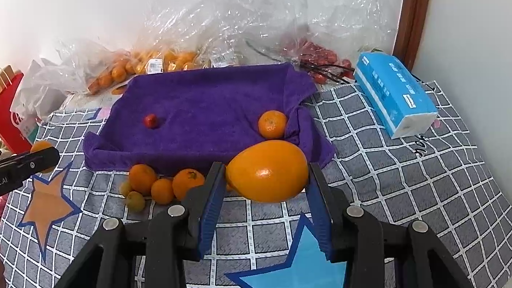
### 9 centimeters of clearance, enough for the oval orange at (267, 170)?
Yes.

